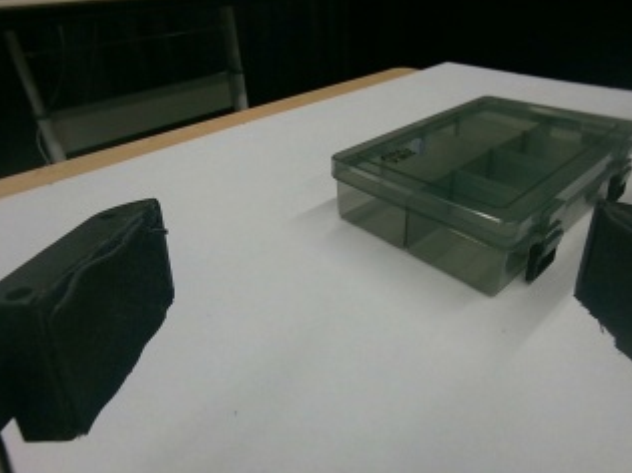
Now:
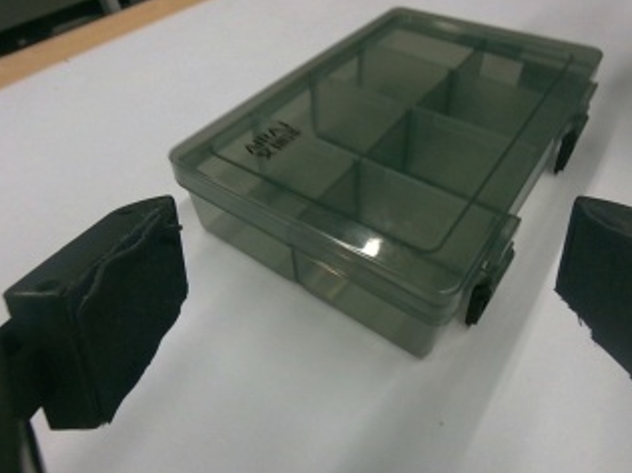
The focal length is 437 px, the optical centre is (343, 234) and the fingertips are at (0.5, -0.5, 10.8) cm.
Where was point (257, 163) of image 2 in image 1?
[389, 165]
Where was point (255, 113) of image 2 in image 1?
[387, 142]
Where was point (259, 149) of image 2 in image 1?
[390, 158]
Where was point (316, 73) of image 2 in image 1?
[426, 127]
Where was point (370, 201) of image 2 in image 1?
[460, 189]
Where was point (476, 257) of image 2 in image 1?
[533, 210]
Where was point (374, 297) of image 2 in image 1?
[459, 233]
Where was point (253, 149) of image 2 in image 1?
[386, 158]
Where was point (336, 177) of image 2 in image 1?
[440, 175]
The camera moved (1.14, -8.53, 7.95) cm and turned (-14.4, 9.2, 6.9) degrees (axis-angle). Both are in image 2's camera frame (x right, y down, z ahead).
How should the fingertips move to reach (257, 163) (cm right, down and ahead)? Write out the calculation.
Same point in image 1: (389, 165)
Lens distortion: small
With the camera's turn undone = (389, 165) rotated by (14.4, -9.2, -6.9) degrees = (303, 44)
Parallax in y = 44 - 163 = -119 px
Pixels from centre = 44 - 234 = -190 px
Depth = (focal length * move down - pixels from centre * move ahead) / parallax = (437 * (-8.53) - (-190) * 7.95) / (-119) = (-3727.61 - (-1510.5)) / (-119) = -2217.11 / (-119) = 18.6 cm
Right of the camera = (x - centre x) * depth / focal length = (257 - 343) * 18.6 / 437 = -3.7 cm
Down from the camera = (y - centre y) * depth / focal length = (163 - 234) * 18.6 / 437 = -3.0 cm
From the fingertips = (right, down, depth) - fingertips = (-3.7, -3.0, 18.6) - (0.5, -0.5, 10.8) = (-4.2, -2.5, 7.8) cm
Between the fingers? no
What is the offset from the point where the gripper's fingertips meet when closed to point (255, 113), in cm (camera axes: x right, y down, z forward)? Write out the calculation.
Same point in image 1: (387, 142)
Lens distortion: small
With the camera's turn undone = (387, 142) rotated by (14.4, -9.2, -6.9) degrees = (298, 18)
Parallax in y = 18 - 113 = -95 px
Pixels from centre = 18 - 234 = -216 px
Depth = (focal length * move down - pixels from centre * move ahead) / parallax = (437 * (-8.53) - (-216) * 7.95) / (-95) = (-3727.61 - (-1717.2)) / (-95) = -2010.41 / (-95) = 21.2 cm
Right of the camera = (x - centre x) * depth / focal length = (255 - 343) * 21.2 / 437 = -4.3 cm
Down from the camera = (y - centre y) * depth / focal length = (113 - 234) * 21.2 / 437 = -5.9 cm
From the fingertips = (right, down, depth) - fingertips = (-4.3, -5.9, 21.2) - (0.5, -0.5, 10.8) = (-4.8, -5.4, 10.4) cm
Between the fingers? no
